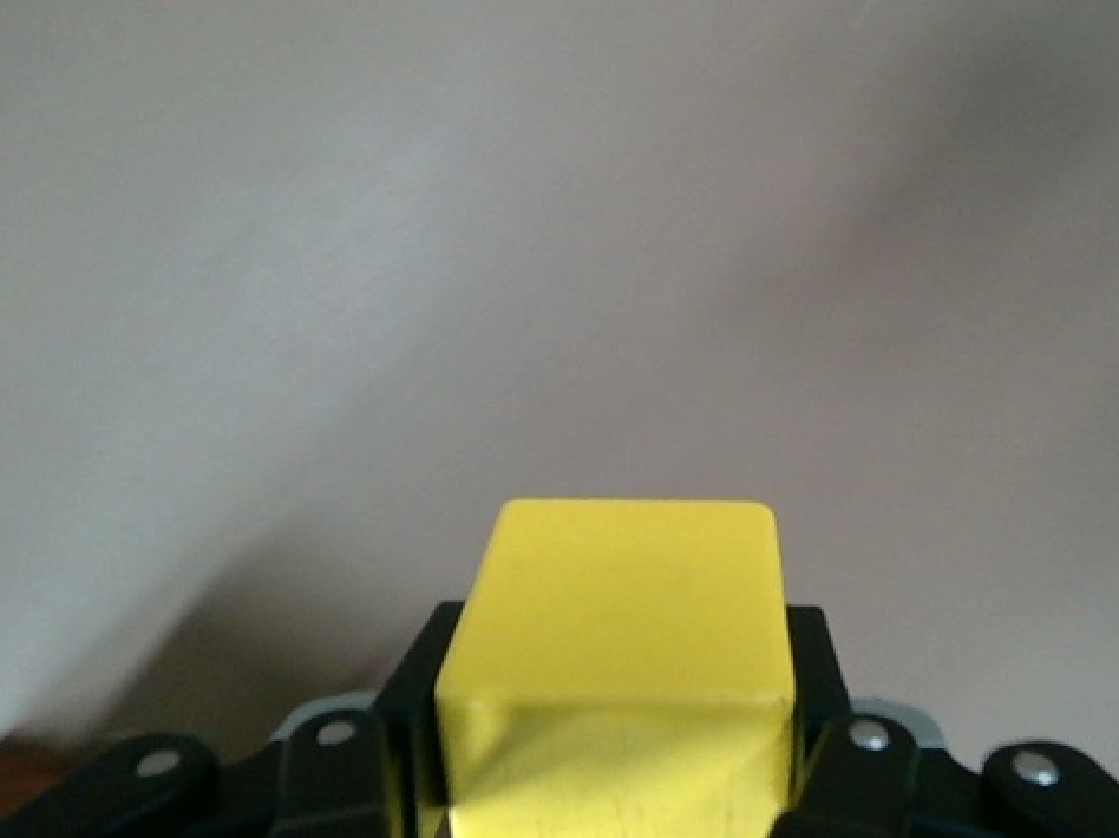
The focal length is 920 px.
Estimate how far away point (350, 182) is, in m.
0.430
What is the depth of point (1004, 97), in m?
0.428
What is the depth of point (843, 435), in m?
0.471
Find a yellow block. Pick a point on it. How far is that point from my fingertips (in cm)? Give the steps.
Where the fingertips would meet: at (635, 657), depth ~ 16.4 cm
Yellow block: at (619, 669), depth ~ 13.0 cm
Forward = object depth - fingertip depth = 13.0 - 16.4 = -3.4 cm
Right of the fingertips ~ 0.0 cm
Down from the fingertips ~ -1.0 cm
Distance = sqrt(forward**2 + right**2 + down**2) = sqrt((-3.4)**2 + 0.0**2 + (-1.0)**2) = 3.5 cm
